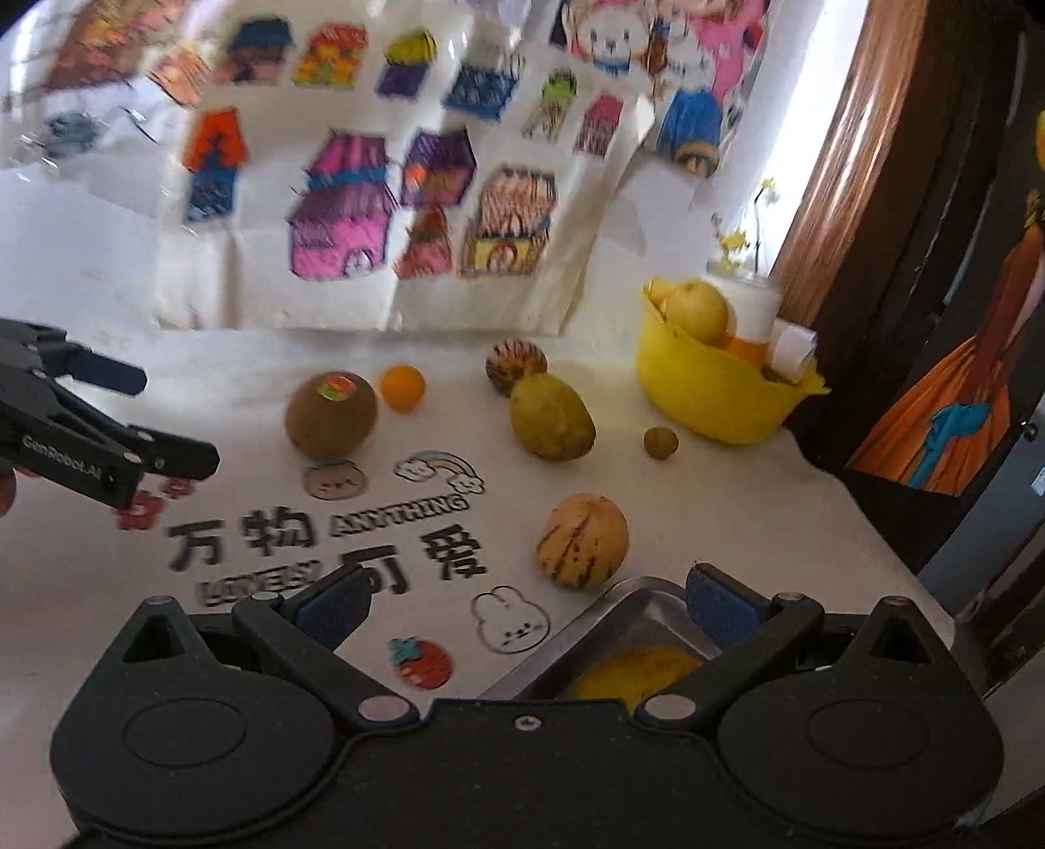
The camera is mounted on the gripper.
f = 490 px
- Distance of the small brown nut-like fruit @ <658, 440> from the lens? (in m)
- Depth: 0.397 m.
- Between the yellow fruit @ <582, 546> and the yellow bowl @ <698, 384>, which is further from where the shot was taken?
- The yellow bowl is more distant.
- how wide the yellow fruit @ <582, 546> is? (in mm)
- It's about 47 mm across.
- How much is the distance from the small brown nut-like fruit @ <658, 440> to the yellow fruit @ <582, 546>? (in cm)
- They're about 17.9 cm apart.
